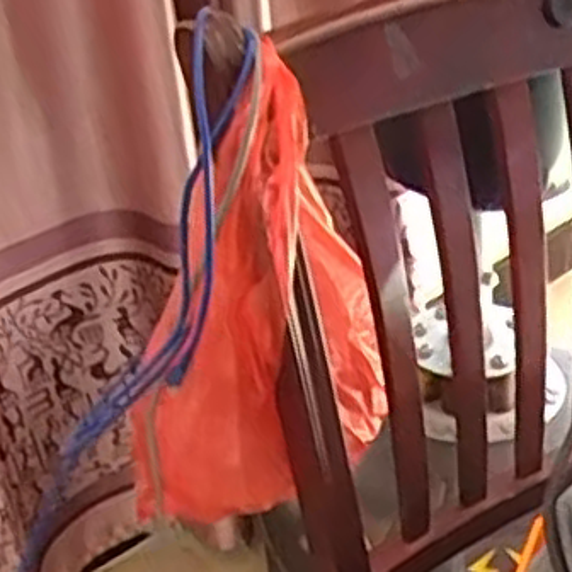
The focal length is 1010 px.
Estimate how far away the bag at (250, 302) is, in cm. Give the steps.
Edge pixels: (294, 79), (141, 517)
Real span ≈ 32.5 cm
Span in the image = sqrt((294 - 141)^2 + (517 - 79)^2) = 464 px
Distance = focal length * real span / span in the image = 1010 * 32.5 / 464 = 70.7 cm
